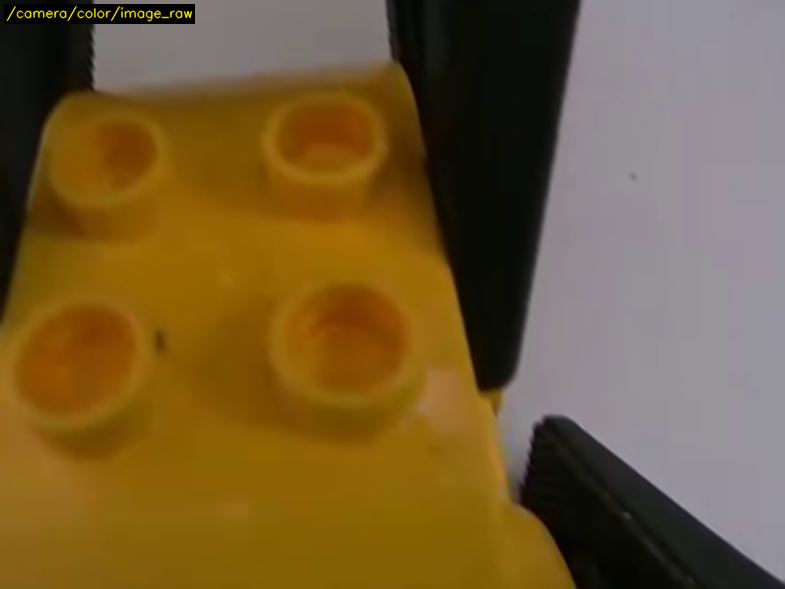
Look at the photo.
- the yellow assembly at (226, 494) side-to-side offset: 0.5 centimeters left.
